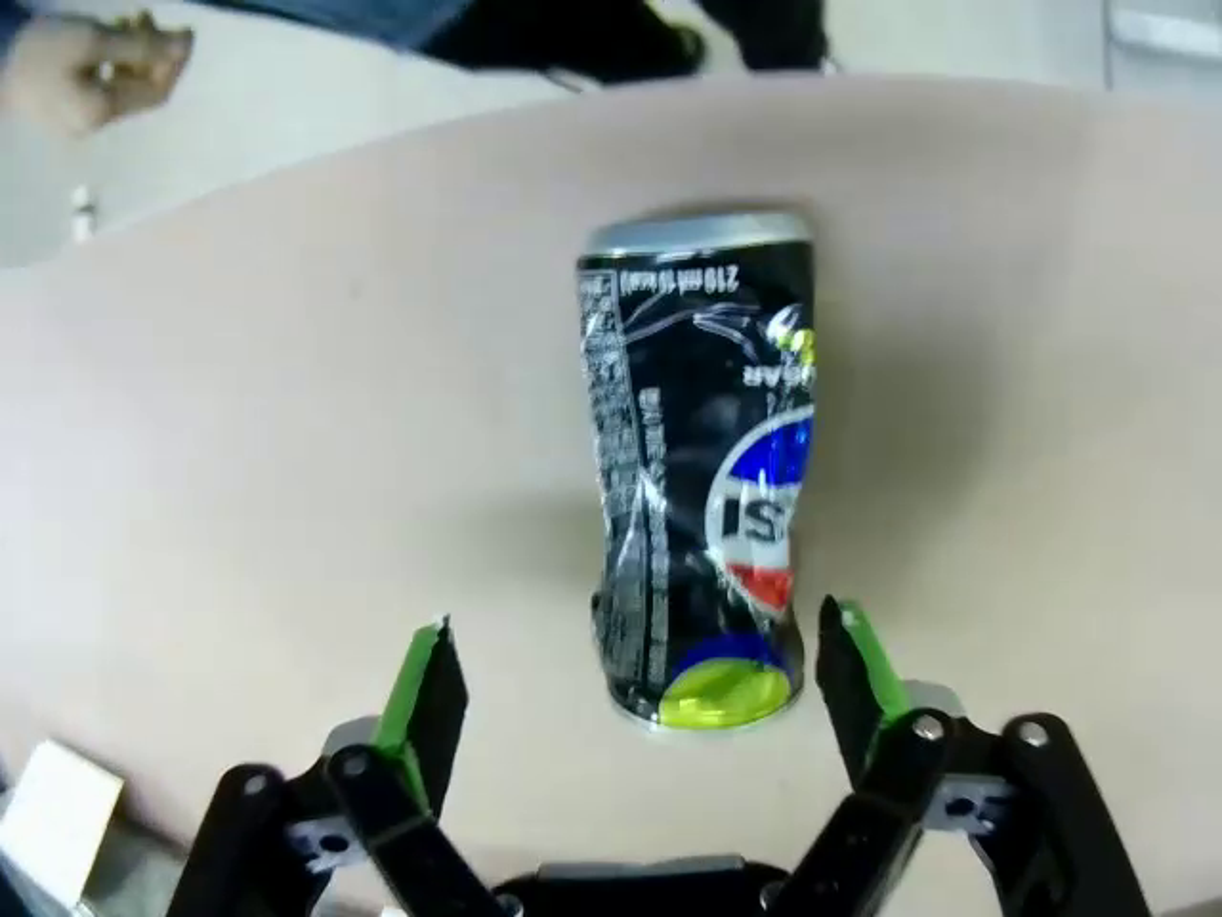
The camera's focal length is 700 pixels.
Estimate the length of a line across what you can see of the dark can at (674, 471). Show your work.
Actual size ~ 4.3 cm
Edges: (600, 473), (804, 469)
Size in the image = sqrt((804 - 600)**2 + (473 - 469)**2) = 204 px
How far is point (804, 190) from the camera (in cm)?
15.8
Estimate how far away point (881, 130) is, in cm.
14.8
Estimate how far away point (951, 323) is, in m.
0.157
